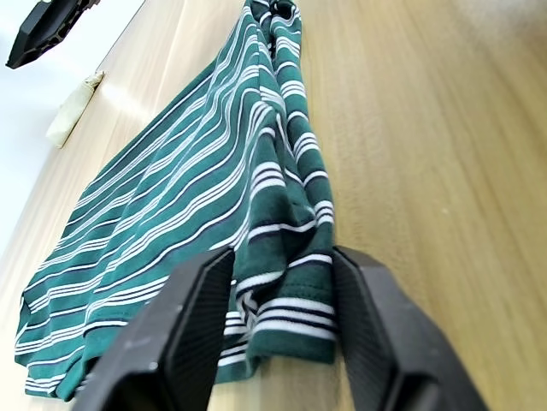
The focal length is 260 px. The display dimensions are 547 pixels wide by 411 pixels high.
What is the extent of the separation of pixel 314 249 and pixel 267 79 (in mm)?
112

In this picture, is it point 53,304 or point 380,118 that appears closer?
point 380,118

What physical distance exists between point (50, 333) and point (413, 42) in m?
0.344

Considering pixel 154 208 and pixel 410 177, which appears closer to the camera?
pixel 410 177

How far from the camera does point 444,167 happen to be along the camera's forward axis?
9.7cm

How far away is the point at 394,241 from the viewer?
0.317 ft

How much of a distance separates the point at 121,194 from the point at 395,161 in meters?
0.270

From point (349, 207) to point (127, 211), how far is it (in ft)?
0.712

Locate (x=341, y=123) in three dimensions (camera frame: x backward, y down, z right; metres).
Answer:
(-0.131, -0.050, 0.033)

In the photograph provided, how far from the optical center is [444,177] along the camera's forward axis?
0.317 feet

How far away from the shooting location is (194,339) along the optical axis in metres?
0.062

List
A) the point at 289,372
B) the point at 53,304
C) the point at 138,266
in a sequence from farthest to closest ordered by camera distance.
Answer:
the point at 53,304
the point at 138,266
the point at 289,372

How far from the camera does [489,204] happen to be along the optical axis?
0.284ft

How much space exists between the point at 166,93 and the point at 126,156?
0.089 m

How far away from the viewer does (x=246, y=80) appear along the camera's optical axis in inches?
6.59

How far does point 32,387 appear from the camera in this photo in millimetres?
215

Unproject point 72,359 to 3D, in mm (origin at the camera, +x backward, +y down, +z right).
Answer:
(-194, 103, -154)

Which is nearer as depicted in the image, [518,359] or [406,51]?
[518,359]

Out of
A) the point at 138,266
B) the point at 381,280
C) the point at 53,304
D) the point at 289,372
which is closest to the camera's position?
the point at 381,280

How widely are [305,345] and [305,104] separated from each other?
0.122 m

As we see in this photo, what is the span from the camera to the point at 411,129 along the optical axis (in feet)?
0.359

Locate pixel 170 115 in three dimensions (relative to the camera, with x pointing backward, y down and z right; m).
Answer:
(-0.268, -0.111, -0.109)

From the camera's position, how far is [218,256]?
8.1 centimetres
